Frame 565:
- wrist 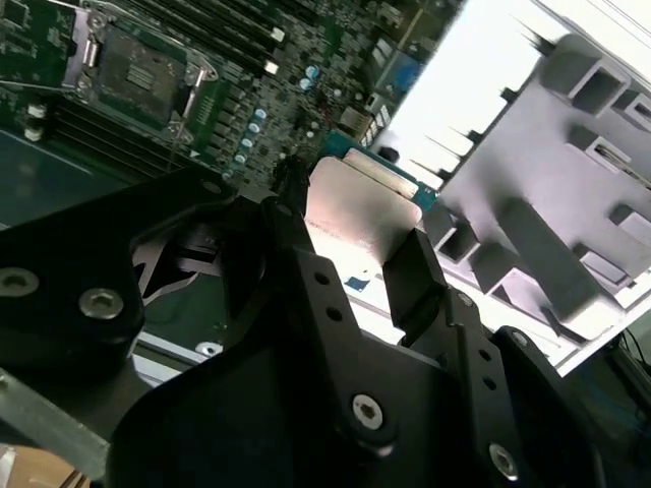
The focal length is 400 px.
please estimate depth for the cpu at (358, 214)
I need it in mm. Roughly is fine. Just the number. 149
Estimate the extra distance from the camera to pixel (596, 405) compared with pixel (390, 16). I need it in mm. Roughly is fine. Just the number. 1492
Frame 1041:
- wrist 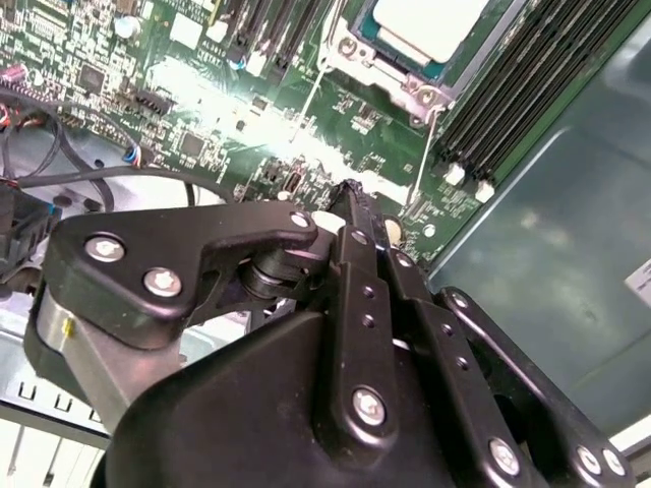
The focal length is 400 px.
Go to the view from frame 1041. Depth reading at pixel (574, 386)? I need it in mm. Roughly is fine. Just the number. 141
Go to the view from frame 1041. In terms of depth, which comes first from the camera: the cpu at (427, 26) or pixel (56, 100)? cpu at (427, 26)
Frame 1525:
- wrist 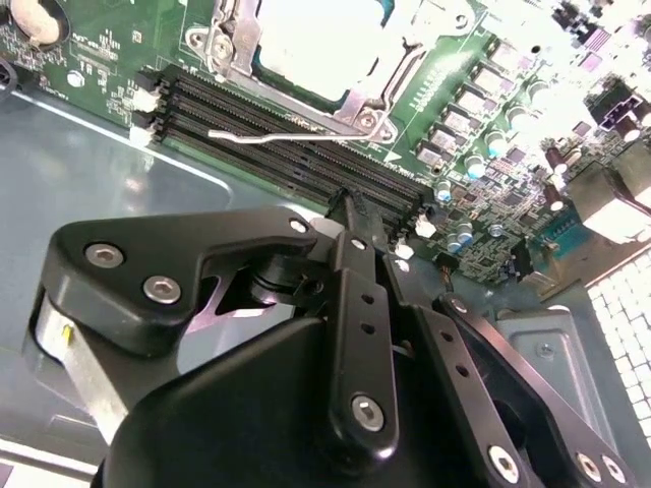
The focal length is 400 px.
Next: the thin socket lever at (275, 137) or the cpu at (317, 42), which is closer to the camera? cpu
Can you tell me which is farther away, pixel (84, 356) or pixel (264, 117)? pixel (264, 117)
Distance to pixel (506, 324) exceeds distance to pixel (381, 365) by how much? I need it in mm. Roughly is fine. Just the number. 125
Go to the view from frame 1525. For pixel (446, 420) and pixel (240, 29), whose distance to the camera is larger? pixel (240, 29)
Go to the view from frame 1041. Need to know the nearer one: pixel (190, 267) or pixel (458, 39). pixel (190, 267)
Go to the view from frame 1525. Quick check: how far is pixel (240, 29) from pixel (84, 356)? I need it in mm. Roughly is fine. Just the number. 141
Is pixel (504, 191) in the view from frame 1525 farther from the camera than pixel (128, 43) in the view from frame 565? Nope
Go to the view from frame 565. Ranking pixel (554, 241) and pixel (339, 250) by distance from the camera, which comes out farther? pixel (554, 241)
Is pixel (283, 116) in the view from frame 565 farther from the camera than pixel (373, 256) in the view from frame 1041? Yep
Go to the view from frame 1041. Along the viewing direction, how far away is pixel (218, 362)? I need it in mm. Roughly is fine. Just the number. 68
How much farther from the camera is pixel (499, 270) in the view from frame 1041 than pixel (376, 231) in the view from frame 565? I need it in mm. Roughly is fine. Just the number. 53
